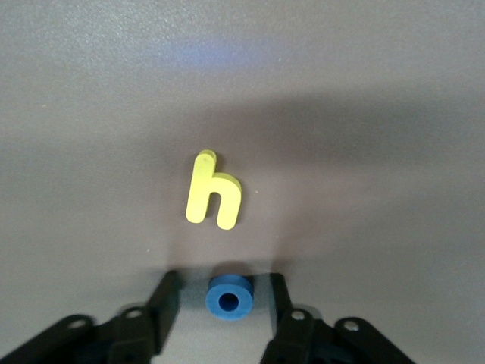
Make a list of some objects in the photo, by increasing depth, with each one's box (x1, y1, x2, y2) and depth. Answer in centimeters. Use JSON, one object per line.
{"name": "yellow letter h", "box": [186, 149, 242, 230], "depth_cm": 12.8}
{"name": "blue cylinder ring", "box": [205, 275, 254, 321], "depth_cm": 15.7}

